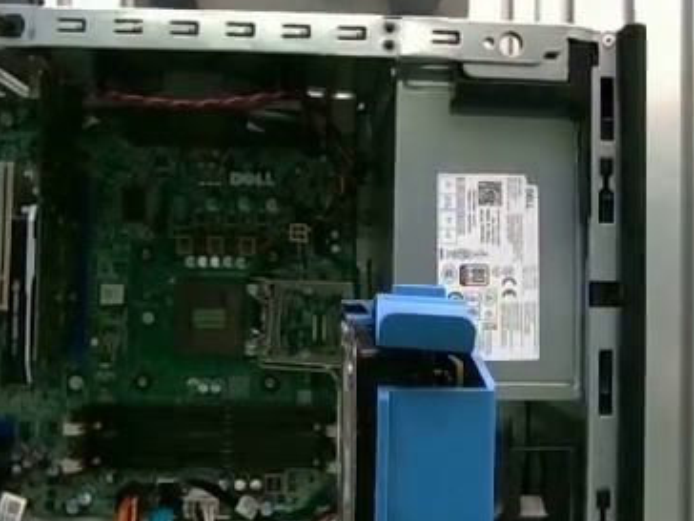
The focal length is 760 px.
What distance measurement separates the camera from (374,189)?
42.2cm

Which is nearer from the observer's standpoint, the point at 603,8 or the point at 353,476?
the point at 353,476

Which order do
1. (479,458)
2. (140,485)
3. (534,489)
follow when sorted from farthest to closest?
(140,485) > (534,489) > (479,458)

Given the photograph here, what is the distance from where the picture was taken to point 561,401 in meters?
0.33

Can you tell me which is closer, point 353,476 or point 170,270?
point 353,476

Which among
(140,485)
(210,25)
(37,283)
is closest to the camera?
(210,25)

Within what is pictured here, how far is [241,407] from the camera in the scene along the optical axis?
44.4cm

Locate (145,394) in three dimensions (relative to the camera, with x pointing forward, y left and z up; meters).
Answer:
(0.443, 0.118, -0.078)

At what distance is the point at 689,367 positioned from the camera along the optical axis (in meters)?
0.47

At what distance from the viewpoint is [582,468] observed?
1.012 ft

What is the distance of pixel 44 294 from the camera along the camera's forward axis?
1.249 ft

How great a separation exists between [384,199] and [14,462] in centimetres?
26.4

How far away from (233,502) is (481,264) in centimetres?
21.4

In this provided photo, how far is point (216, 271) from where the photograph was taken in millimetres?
447

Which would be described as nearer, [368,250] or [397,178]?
[397,178]

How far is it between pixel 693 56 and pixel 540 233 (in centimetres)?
25.0

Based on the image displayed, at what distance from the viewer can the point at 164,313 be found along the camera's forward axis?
1.462 ft

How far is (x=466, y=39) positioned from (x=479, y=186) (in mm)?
60

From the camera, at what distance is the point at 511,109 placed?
318 millimetres

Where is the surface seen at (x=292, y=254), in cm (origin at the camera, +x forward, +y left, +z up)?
(44.8, 3.2, 0.3)

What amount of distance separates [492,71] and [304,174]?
17.2cm

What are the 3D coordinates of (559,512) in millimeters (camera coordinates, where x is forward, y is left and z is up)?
(311, -88, -105)

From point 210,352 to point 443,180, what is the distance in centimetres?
19.7
